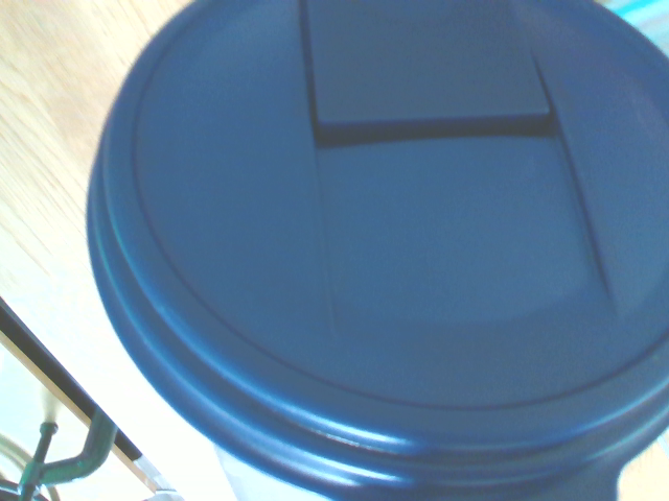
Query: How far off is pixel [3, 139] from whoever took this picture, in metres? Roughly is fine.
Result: 0.36
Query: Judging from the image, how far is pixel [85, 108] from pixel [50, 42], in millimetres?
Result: 38
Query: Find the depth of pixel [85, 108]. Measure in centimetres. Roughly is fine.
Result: 35
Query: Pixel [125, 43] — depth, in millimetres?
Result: 333
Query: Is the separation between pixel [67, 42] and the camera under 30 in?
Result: yes
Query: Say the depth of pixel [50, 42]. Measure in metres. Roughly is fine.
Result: 0.33
